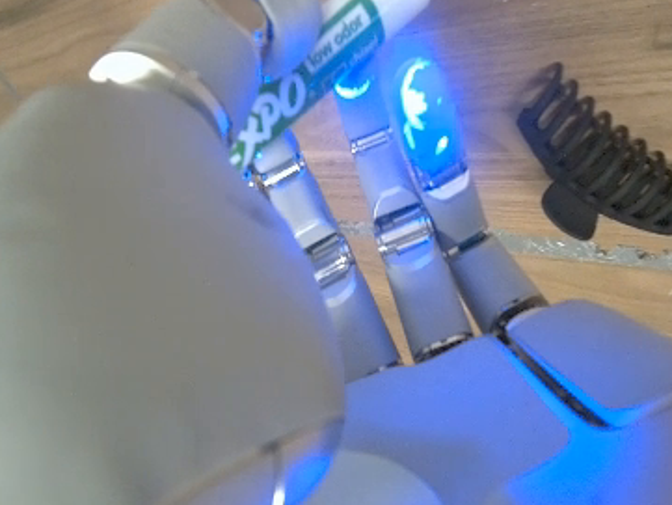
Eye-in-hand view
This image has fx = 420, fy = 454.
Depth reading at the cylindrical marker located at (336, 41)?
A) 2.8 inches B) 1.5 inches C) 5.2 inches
C)
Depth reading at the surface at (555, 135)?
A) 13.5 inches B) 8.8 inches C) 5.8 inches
B)
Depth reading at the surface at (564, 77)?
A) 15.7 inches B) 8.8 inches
B)
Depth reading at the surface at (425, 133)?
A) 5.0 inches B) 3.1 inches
A)
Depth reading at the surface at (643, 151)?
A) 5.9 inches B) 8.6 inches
B)
